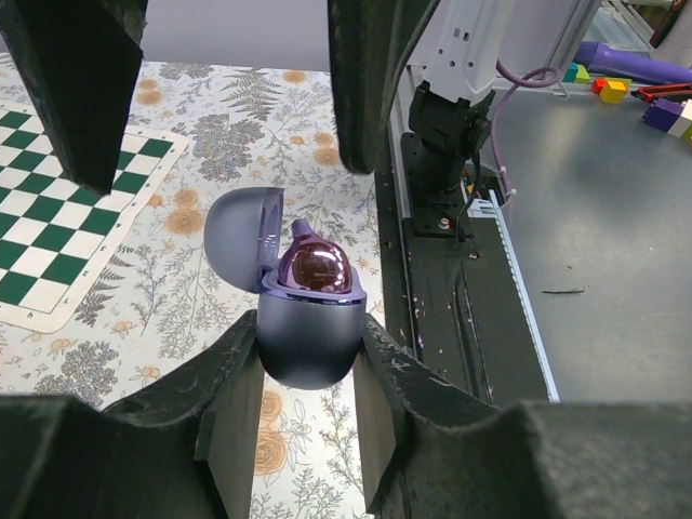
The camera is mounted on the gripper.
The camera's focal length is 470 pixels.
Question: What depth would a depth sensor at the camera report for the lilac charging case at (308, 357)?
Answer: around 11.0 cm

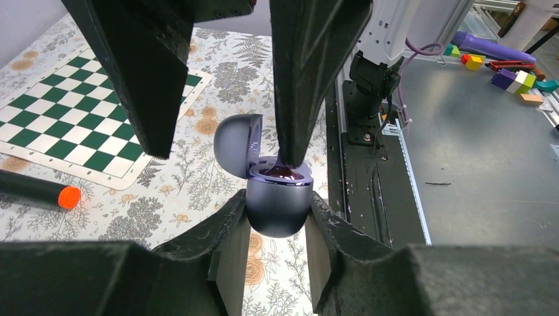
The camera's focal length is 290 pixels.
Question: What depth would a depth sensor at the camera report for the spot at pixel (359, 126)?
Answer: around 58.0 cm

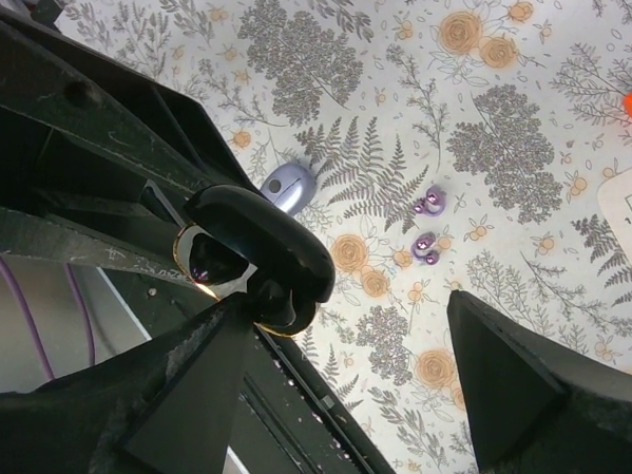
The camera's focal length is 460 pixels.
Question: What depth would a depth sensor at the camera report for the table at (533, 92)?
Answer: around 40.0 cm

